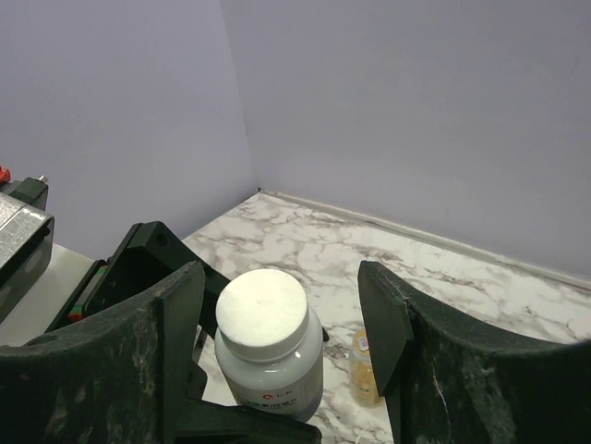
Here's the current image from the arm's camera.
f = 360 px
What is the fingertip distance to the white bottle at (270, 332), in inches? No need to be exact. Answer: roughly 1 inch
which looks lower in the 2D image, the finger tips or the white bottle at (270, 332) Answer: the white bottle at (270, 332)
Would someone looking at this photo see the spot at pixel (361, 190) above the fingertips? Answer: yes
